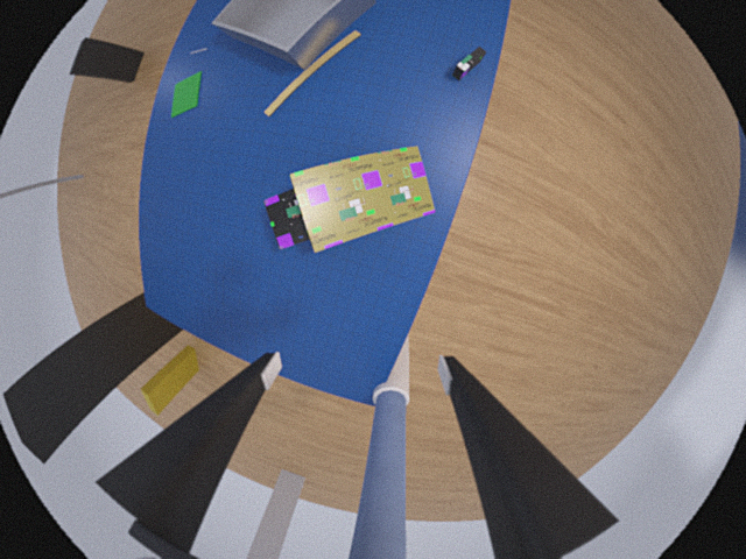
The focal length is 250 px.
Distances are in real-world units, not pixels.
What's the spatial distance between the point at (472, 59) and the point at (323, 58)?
~27 centimeters
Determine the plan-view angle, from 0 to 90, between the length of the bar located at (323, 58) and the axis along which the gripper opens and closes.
~41 deg
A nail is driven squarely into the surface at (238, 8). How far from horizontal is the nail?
~0 deg
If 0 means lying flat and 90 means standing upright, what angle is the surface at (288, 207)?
~0 deg
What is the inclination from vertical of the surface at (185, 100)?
~90 deg
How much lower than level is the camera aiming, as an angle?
~68 deg
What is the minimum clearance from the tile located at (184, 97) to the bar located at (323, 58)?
~21 centimeters
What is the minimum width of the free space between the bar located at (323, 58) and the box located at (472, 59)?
~19 centimeters
